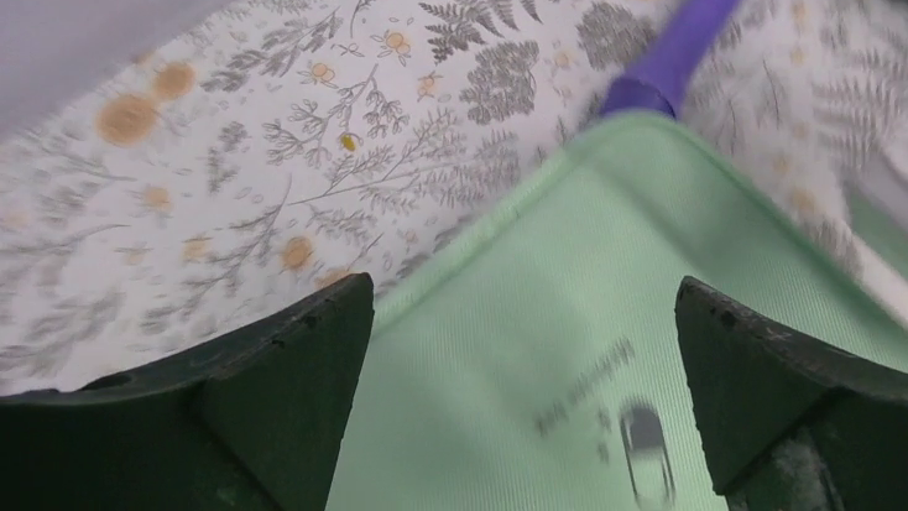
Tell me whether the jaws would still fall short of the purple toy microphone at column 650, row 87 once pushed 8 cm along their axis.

yes

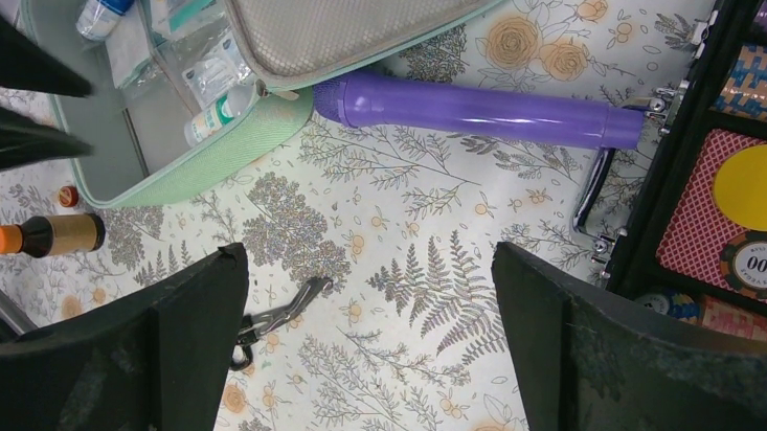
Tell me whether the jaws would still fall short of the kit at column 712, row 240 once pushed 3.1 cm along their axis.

yes

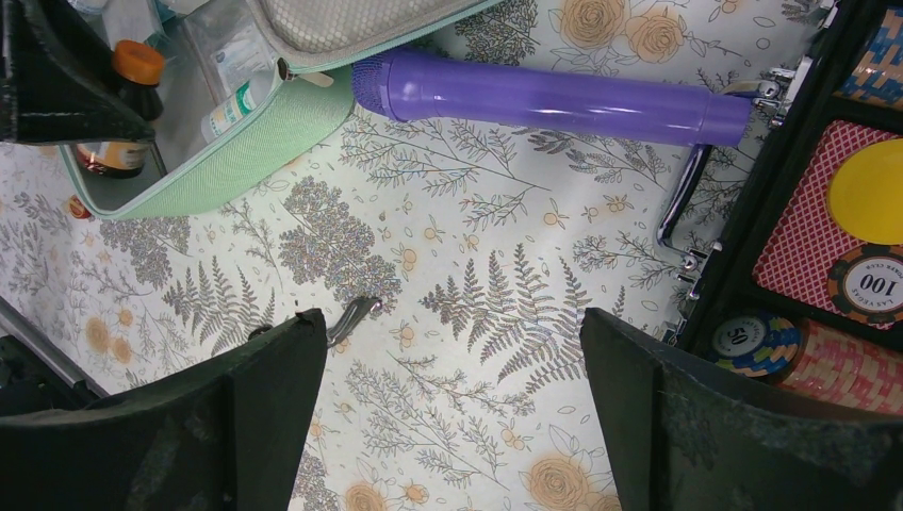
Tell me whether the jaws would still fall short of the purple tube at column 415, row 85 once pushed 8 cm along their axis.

yes

